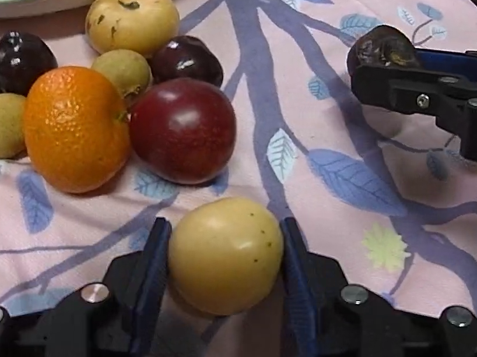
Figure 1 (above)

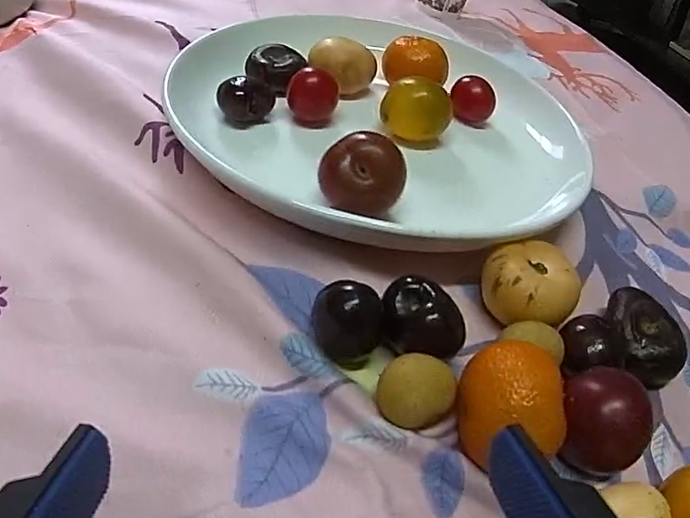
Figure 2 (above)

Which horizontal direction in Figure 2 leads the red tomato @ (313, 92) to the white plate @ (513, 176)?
right
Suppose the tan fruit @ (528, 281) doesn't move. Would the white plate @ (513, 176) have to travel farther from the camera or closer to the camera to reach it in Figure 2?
closer
